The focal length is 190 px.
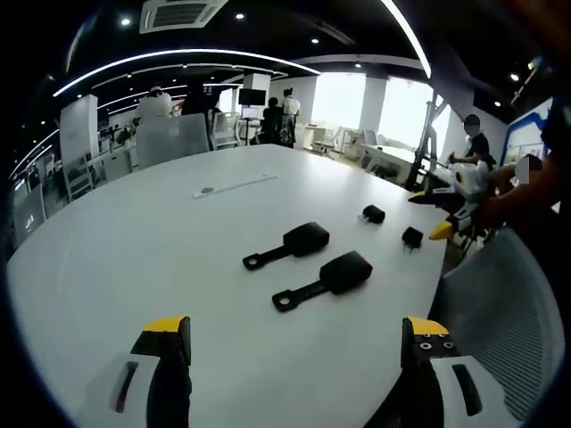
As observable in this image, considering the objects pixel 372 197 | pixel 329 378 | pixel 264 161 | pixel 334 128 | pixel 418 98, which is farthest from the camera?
pixel 334 128

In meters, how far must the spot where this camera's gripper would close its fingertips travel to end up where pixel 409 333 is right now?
0.070

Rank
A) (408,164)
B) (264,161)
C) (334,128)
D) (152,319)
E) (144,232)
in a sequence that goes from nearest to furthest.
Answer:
(152,319), (144,232), (264,161), (408,164), (334,128)

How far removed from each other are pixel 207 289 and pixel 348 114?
464.9 centimetres

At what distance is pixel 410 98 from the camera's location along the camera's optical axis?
264.4 cm

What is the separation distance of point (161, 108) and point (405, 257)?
8.352ft

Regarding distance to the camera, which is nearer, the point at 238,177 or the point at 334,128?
the point at 238,177

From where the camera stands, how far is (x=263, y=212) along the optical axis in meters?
0.429

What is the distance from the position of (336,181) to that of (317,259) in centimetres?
41.6

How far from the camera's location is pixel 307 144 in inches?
146.07

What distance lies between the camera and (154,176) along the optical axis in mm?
607

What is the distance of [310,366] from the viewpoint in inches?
6.70

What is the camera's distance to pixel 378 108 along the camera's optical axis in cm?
321.5

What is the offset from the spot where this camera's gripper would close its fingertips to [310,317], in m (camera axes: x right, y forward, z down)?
(0.017, 0.110, 0.060)

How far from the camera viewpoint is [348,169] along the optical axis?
0.796 metres

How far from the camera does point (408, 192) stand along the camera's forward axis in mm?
670

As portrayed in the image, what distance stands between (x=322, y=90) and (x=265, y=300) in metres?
5.198

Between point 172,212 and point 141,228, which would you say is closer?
point 141,228

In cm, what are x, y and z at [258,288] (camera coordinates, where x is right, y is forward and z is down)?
(-5.1, 25.8, 8.8)

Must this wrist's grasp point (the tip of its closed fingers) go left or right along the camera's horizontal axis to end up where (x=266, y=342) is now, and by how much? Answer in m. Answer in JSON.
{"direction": "left", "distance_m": 0.036}

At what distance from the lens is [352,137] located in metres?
3.498

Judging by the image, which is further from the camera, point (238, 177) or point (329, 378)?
point (238, 177)

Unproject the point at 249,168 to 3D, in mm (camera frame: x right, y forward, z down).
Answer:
(-173, 693, -229)

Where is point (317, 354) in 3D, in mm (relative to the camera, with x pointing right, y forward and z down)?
(27, 183, 148)

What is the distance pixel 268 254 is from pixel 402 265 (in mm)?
254

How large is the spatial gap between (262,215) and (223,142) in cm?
233.7

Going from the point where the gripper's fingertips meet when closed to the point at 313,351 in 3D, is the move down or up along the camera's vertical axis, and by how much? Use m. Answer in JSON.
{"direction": "down", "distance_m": 0.087}
